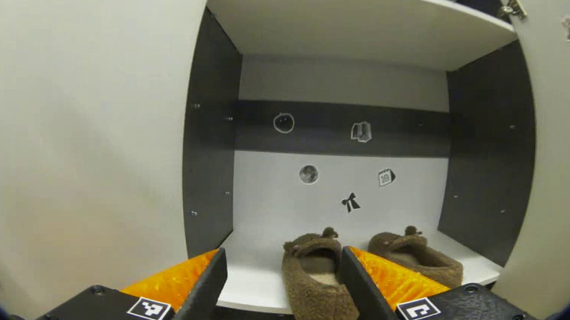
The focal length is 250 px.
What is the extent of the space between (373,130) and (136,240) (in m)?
0.46

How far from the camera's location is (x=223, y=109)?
1.411 feet

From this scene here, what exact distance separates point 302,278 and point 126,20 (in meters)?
0.31

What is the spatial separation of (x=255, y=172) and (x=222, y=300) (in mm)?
322

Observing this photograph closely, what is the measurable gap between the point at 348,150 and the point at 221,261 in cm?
40.4

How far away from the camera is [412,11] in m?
0.25

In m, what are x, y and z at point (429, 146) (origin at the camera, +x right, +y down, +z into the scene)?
(0.315, -0.031, 0.462)

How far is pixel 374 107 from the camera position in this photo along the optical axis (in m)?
0.47

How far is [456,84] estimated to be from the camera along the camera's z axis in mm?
409

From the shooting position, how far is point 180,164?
26.7 cm

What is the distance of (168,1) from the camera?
175 mm

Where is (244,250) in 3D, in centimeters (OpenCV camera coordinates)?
(-7.8, 19.8, 42.7)

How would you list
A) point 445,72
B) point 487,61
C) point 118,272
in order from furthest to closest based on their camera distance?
point 445,72
point 487,61
point 118,272

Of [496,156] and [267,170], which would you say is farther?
[267,170]

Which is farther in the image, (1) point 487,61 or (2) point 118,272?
(1) point 487,61

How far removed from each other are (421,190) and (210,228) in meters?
0.45

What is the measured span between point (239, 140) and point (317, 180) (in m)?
0.20

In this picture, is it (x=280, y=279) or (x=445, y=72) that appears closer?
(x=280, y=279)

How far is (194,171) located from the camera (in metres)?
0.33

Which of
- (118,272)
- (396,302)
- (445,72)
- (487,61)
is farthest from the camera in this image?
(445,72)

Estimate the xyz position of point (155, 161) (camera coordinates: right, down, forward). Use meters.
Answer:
(-0.127, 0.004, 0.213)

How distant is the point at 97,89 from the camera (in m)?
0.12

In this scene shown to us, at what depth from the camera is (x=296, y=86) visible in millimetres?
491
